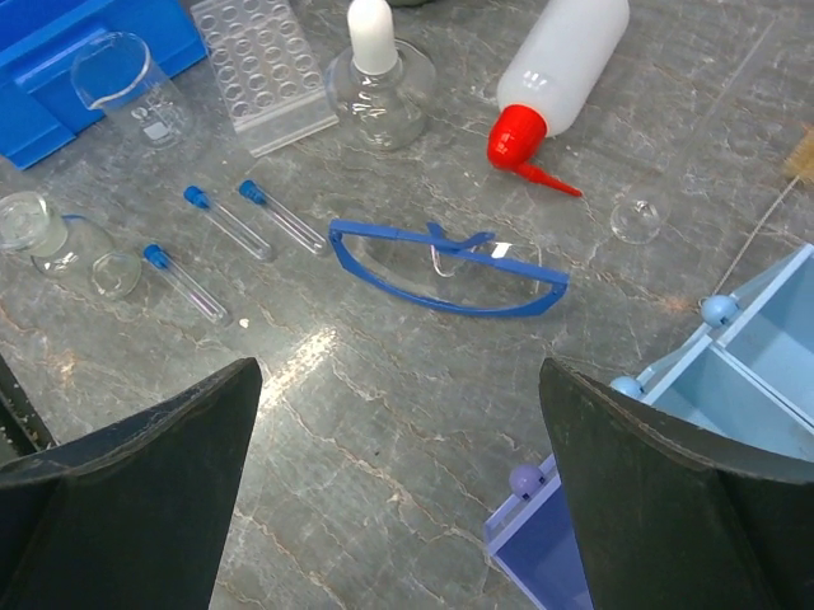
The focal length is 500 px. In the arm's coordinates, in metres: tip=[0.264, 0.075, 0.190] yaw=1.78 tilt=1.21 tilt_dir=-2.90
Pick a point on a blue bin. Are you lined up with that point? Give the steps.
Blue bin: at (43, 32)
Spot straight below the gripper: (425, 431)
Offset right in the picture: about -0.253 m
Offset up in the picture: about 0.263 m
Picture right, in the arm's axes = (cos(yaw), sin(yaw)) = (cos(1.78), sin(1.78)) = (-0.208, 0.978)
Picture up, in the arm's axes = (-sin(yaw), cos(yaw)) = (-0.978, -0.208)
Move = offset right * picture right + offset up * picture up = -0.253 * (-0.208, 0.978) + 0.263 * (-0.978, -0.208) = (-0.205, -0.302) m
New position = tip + move = (0.264, 0.075) + (-0.205, -0.302) = (0.059, -0.227) m
Length of the move = sqrt((-0.205)^2 + (-0.302)^2) = 0.365 m
Lined up (within 0.02 m)? 0.365 >= 0.02, so no
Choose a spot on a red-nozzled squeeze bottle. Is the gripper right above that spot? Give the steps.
Red-nozzled squeeze bottle: at (547, 83)
Spot straight below the gripper: (425, 431)
Offset right in the picture: about 0.088 m
Offset up in the picture: about 0.216 m
Picture right, in the arm's axes = (cos(yaw), sin(yaw)) = (cos(1.78), sin(1.78)) = (-0.208, 0.978)
Picture up, in the arm's axes = (-sin(yaw), cos(yaw)) = (-0.978, -0.208)
Move = offset right * picture right + offset up * picture up = 0.088 * (-0.208, 0.978) + 0.216 * (-0.978, -0.208) = (-0.230, 0.041) m
New position = tip + move = (0.264, 0.075) + (-0.230, 0.041) = (0.034, 0.116) m
Length of the move = sqrt((-0.230)^2 + 0.041^2) = 0.234 m
Lined up (within 0.02 m)? 0.234 >= 0.02, so no
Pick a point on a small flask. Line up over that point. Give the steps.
Small flask: at (71, 250)
Spot straight below the gripper: (425, 431)
Offset right in the picture: about -0.222 m
Offset up in the picture: about 0.110 m
Picture right, in the arm's axes = (cos(yaw), sin(yaw)) = (cos(1.78), sin(1.78)) = (-0.208, 0.978)
Picture up, in the arm's axes = (-sin(yaw), cos(yaw)) = (-0.978, -0.208)
Move = offset right * picture right + offset up * picture up = -0.222 * (-0.208, 0.978) + 0.110 * (-0.978, -0.208) = (-0.061, -0.240) m
New position = tip + move = (0.264, 0.075) + (-0.061, -0.240) = (0.203, -0.165) m
Length of the move = sqrt((-0.061)^2 + (-0.240)^2) = 0.248 m
Already lined up (within 0.02 m)? 0.248 >= 0.02, so no
